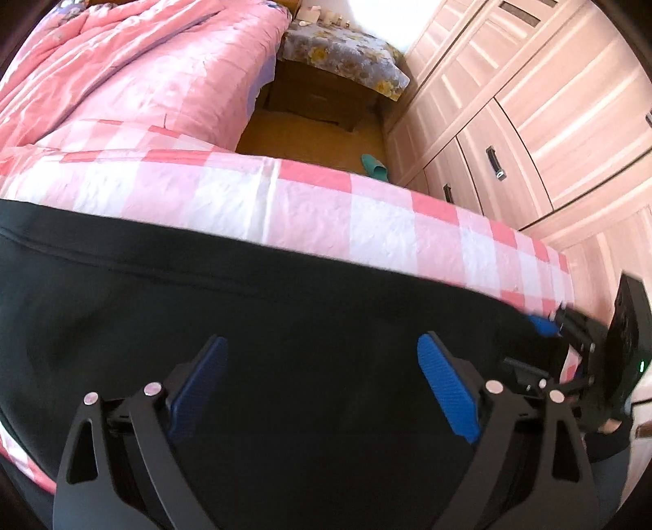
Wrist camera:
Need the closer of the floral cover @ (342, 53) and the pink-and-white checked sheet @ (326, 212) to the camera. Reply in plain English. The pink-and-white checked sheet.
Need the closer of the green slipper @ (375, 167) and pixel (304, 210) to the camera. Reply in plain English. Pixel (304, 210).
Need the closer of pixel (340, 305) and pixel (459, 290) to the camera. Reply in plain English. Pixel (340, 305).
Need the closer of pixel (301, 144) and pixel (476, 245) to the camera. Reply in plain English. Pixel (476, 245).
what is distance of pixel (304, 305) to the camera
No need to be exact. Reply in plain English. It's roughly 150mm from the lens.
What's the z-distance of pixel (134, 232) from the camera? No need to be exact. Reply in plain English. Around 127mm.
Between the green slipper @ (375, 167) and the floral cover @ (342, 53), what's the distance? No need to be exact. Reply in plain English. Roughly 521mm.
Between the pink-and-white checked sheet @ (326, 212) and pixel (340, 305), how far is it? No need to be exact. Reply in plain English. Approximately 65mm.
